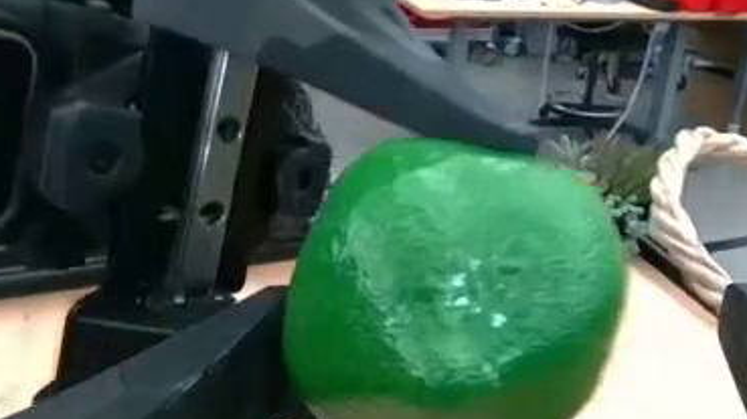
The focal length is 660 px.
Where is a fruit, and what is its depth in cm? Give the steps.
Location: (456, 294)
Opposite edges: (291, 282), (609, 345)
Size in pixels = sqrt((609 - 291)**2 + (345 - 282)**2) = 324 px
True size ~ 4.3 cm
Distance from the camera = focal length * true size / size in pixels = 660 * 4.3 / 324 = 8.8 cm
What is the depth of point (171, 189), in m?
0.14
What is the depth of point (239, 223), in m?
0.16
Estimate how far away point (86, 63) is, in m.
0.13
